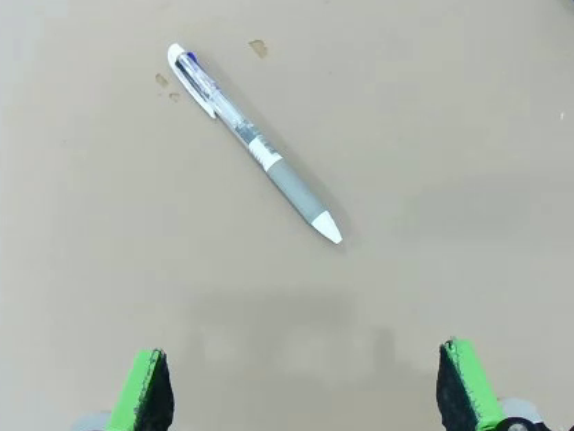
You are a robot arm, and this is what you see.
Of point column 530, row 428 and point column 357, row 240, the lower depth value goes to point column 530, row 428.
The estimated depth of point column 242, row 44 from the camera is 26.4 cm.
The actual distance between point column 486, row 154 and point column 530, row 428 is close to 17.3 cm.
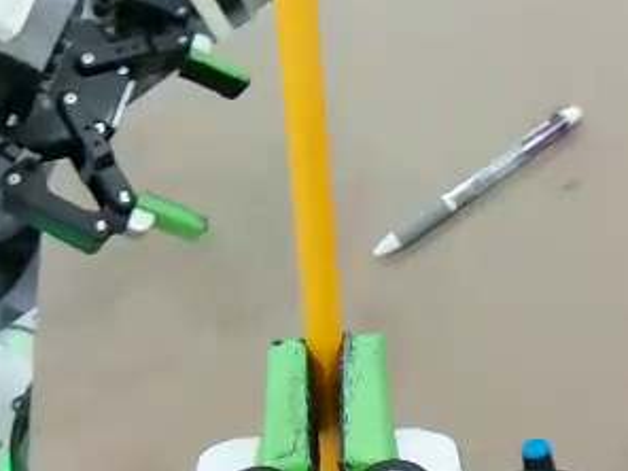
Of point column 75, row 312 and point column 315, row 196, the lower depth value goes to point column 315, row 196.
The estimated depth of point column 230, row 49 from the camera is 66.8 cm.
The actual distance between point column 253, row 310 and point column 618, row 105 is close to 24.8 cm.
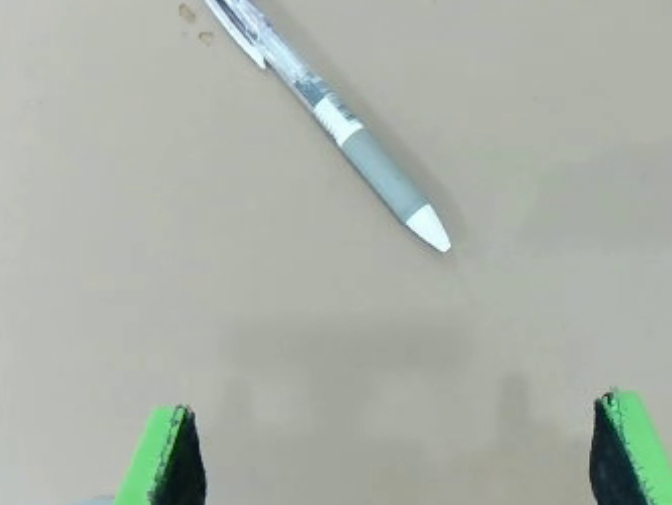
The estimated depth of point column 626, row 131 from the camera is 23.1 cm.
The actual distance between point column 439, row 61 and point column 594, row 29 is close to 5.7 cm.
